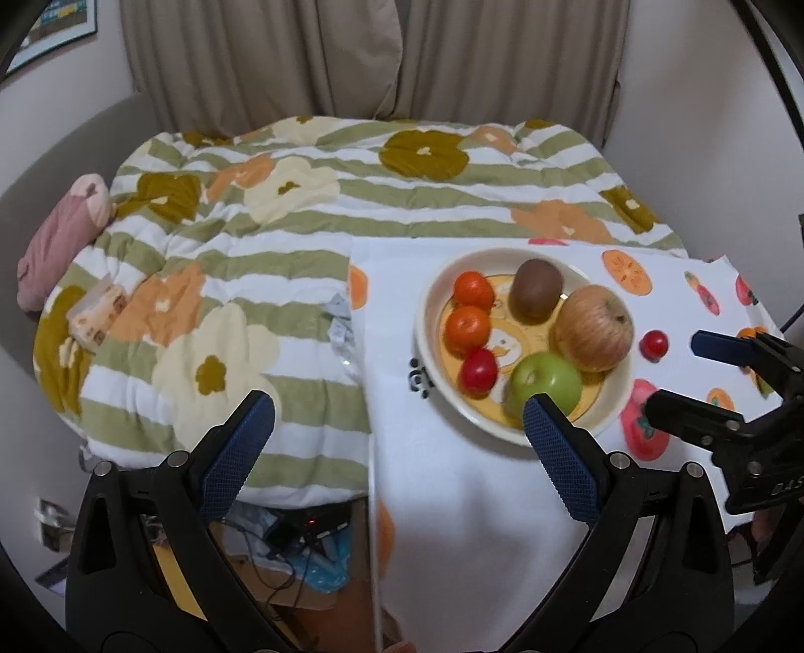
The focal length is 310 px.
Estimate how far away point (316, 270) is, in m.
0.582
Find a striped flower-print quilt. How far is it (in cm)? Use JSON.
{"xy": [302, 211], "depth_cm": 67.7}
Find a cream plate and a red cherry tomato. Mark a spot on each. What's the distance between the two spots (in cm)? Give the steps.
Cream plate: pixel (430, 311), depth ≈ 24.9 cm
Red cherry tomato: pixel (480, 369), depth ≈ 21.0 cm
Offset across the image ≈ 5.2 cm
Depth offset = 24.9 − 21.0 = 3.9 cm
Distance = √(offset across the image² + depth offset²) = √(5.2² + 3.9²) = 6.5 cm
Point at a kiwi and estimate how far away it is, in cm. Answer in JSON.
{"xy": [538, 289], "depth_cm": 25.2}
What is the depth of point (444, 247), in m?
0.347
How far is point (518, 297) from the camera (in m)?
0.258
